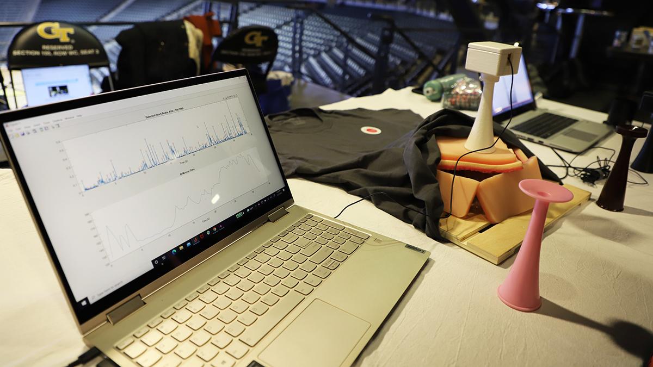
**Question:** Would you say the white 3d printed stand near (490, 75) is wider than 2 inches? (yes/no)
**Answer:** yes

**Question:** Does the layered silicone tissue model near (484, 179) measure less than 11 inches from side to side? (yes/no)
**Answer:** yes

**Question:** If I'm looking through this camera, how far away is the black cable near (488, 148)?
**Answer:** approx. 33.5 inches

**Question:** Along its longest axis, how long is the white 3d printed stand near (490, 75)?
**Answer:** approx. 7.4 inches

